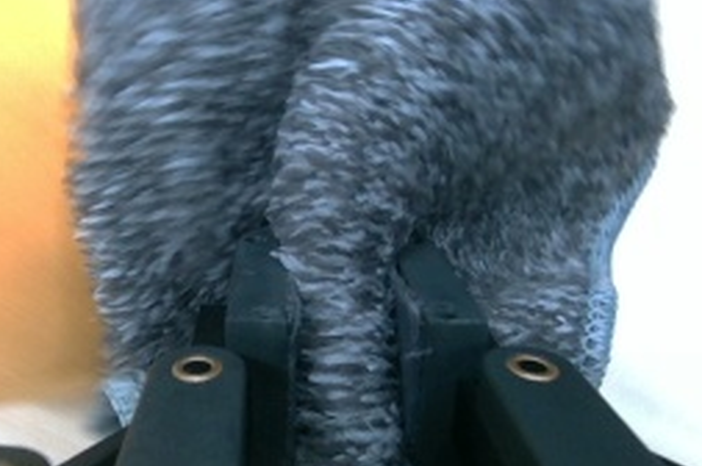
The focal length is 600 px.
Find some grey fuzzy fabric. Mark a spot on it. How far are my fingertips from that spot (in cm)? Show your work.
Where the fingertips would meet: at (323, 279), depth ≈ 11.2 cm
Grey fuzzy fabric: at (373, 81), depth ≈ 8.5 cm
Ahead = object depth - fingertip depth = 8.5 - 11.2 = -2.7 cm
Right of the fingertips ≈ 0.5 cm
Down from the fingertips ≈ -3.0 cm
Distance = √(ahead² + right² + down²) = √((-2.7)² + 0.5² + (-3.0)²) = 4.1 cm
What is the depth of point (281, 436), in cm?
7.7
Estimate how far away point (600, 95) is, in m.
0.09
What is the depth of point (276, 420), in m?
0.08
